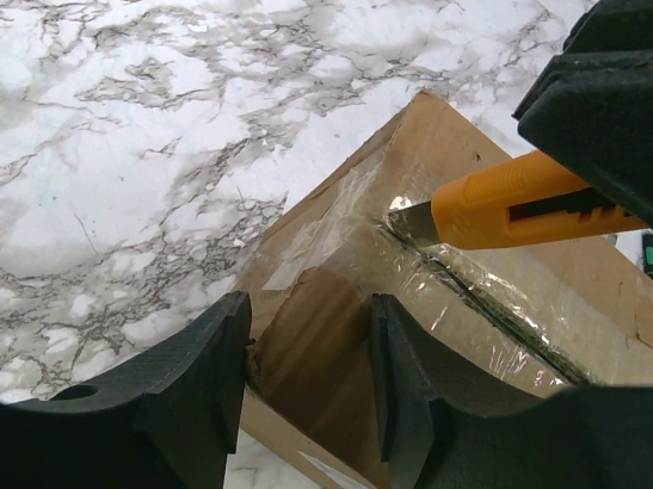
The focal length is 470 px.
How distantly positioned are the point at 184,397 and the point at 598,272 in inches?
7.00

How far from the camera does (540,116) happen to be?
7.7cm

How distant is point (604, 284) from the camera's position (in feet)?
0.628

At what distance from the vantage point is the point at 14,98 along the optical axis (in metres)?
0.314

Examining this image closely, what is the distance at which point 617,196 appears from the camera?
0.078m

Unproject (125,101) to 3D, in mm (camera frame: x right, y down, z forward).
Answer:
(-147, -104, 342)

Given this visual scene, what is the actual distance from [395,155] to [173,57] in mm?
268

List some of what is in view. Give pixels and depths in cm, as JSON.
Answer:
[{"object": "yellow utility knife", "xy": [505, 198], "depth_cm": 11.7}]

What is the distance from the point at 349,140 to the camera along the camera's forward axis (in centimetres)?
40.9

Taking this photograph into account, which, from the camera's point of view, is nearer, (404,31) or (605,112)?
(605,112)

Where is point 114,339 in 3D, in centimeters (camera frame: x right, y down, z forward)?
(-13.8, 6.2, 30.4)

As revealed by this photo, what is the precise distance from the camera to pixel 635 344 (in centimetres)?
18.9

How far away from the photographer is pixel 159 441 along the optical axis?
6.9 cm

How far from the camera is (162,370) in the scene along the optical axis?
85 mm

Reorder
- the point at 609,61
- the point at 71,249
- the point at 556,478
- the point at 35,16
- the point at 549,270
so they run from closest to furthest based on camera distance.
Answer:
1. the point at 556,478
2. the point at 609,61
3. the point at 549,270
4. the point at 71,249
5. the point at 35,16

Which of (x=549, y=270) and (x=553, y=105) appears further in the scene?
(x=549, y=270)

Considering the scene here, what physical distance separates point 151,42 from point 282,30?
113 mm

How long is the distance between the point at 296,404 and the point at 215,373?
1.76 inches
